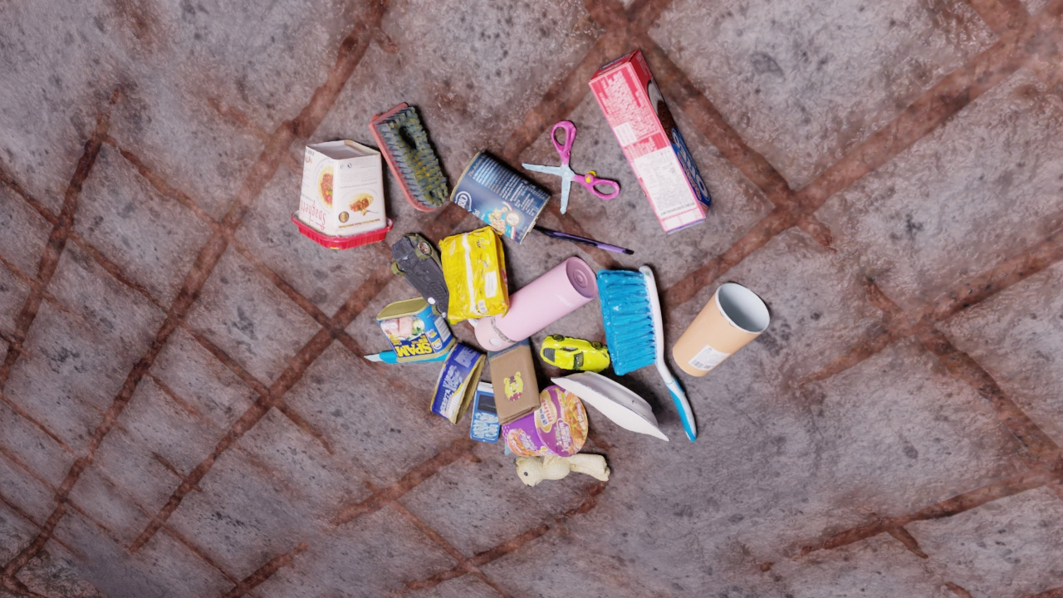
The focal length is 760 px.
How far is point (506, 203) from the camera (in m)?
0.952
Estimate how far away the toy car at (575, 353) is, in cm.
112.6
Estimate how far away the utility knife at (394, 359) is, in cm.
125.9
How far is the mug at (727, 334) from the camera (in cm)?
99.5
